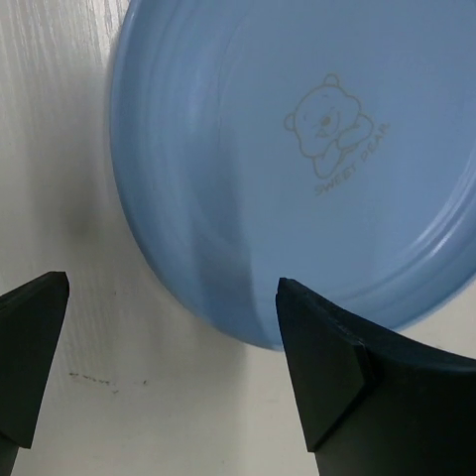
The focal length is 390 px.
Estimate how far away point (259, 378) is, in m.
0.211
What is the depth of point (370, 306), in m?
0.193
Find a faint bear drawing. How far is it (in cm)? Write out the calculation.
Pixel: (328, 123)
Edges: (301, 150), (356, 99)
Size in the image = √((356 - 301)² + (150 - 99)²) = 75 px
Actual size ≈ 3.2 cm
Distance = focal length × actual size / size in the image = 390 × 3.2 / 75 = 16.6 cm
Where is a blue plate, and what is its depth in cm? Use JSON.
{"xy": [313, 143], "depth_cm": 16.8}
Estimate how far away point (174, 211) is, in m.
0.159
